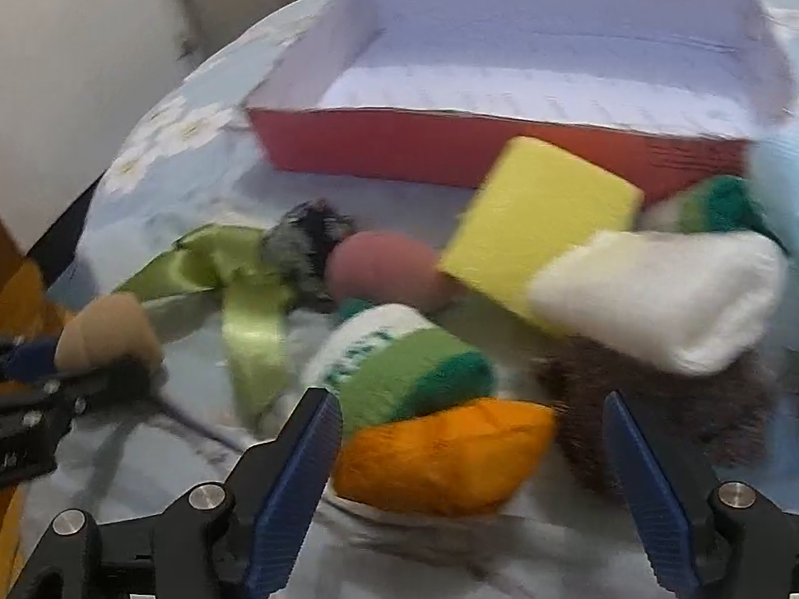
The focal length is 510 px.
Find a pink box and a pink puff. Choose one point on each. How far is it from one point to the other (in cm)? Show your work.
Pink box: pixel (620, 44), depth ≈ 31.7 cm
Pink puff: pixel (378, 266), depth ≈ 19.2 cm
Gap in the image plane ≈ 20.6 cm
Depth gap = 31.7 − 19.2 = 12.5 cm
Distance = √(gap in the image plane² + depth gap²) = √(20.6² + 12.5²) = 24.1 cm
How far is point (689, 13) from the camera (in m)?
0.287
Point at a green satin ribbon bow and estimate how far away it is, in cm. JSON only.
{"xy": [218, 256], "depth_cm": 23.1}
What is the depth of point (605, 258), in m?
0.155
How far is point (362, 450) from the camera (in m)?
0.123
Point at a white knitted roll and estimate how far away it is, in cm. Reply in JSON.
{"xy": [680, 304], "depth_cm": 10.7}
